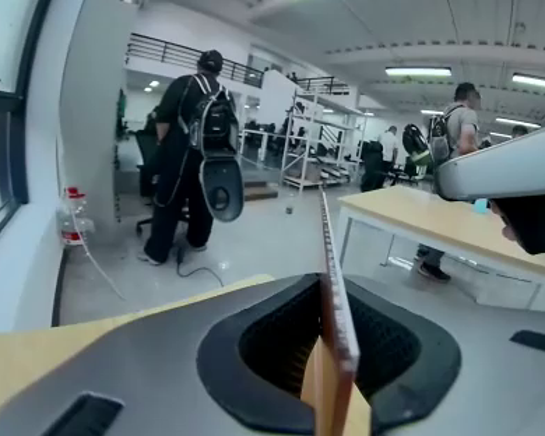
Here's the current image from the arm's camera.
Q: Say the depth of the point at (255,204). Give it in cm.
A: About 294.1 centimetres
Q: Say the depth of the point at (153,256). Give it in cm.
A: About 148.6 centimetres
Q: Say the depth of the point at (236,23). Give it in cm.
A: About 237.9 centimetres
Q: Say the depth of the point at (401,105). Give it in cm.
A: About 401.6 centimetres
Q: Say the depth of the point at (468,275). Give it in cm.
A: About 151.6 centimetres
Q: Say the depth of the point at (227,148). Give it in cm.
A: About 143.4 centimetres
